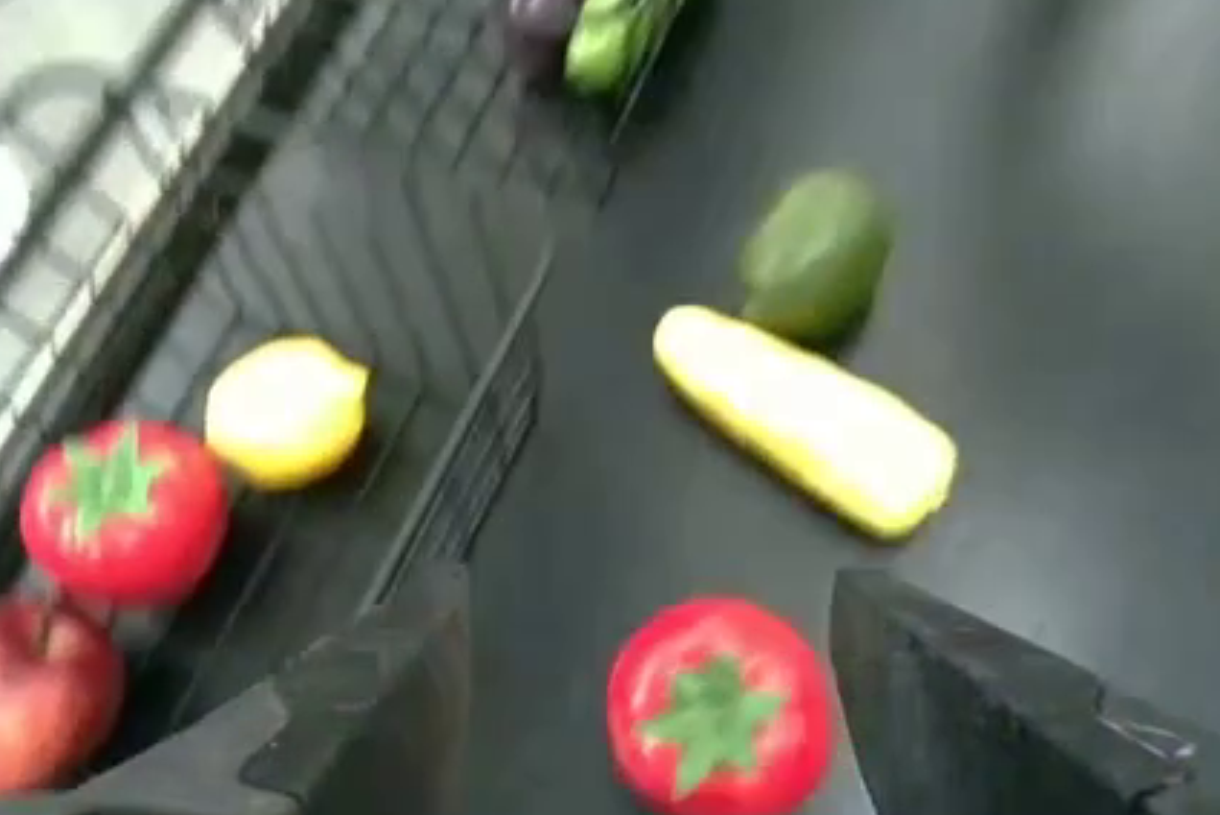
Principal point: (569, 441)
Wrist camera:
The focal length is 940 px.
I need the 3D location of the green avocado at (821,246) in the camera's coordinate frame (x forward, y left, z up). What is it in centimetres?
(34.0, -9.2, 7.1)
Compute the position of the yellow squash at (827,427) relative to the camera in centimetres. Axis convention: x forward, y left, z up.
(32.2, -8.9, 0.5)
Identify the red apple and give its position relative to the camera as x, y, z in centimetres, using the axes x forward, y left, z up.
(30.6, 18.3, -8.2)
